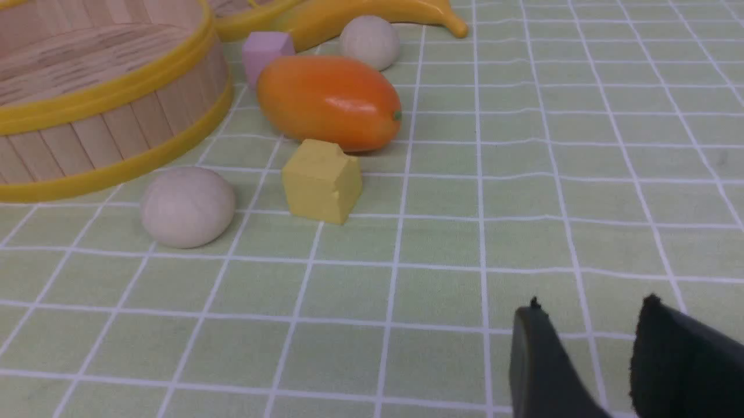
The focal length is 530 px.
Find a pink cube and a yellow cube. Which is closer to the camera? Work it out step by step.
Pink cube: pixel (267, 45), depth: about 42.3 cm
Yellow cube: pixel (321, 172), depth: about 30.2 cm
Compare the depths: 30.2 < 42.3
Closer to the camera: yellow cube
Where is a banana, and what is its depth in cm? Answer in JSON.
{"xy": [316, 19], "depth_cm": 48.7}
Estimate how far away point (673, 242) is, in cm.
29.3
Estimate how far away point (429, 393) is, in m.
0.24
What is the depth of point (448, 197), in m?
0.33
